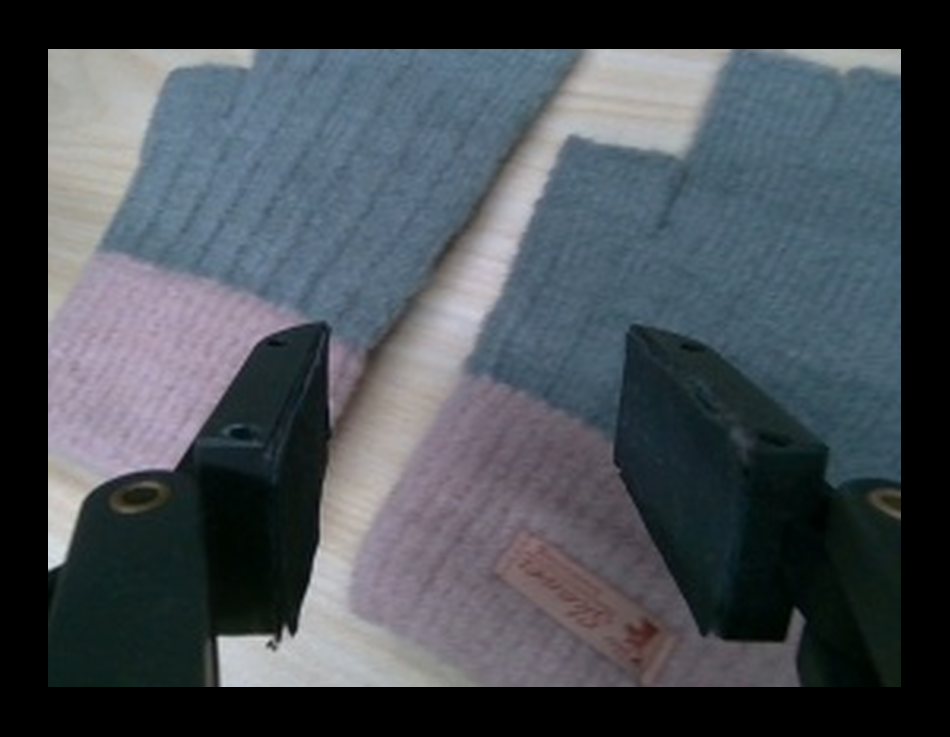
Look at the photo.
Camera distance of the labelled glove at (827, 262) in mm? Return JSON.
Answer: {"estimate_mm": 136}
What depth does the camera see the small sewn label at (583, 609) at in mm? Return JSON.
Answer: {"estimate_mm": 120}
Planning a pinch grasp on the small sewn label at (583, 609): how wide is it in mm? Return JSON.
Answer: {"estimate_mm": 10}
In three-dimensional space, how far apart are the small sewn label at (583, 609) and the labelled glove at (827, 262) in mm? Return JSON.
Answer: {"estimate_mm": 83}
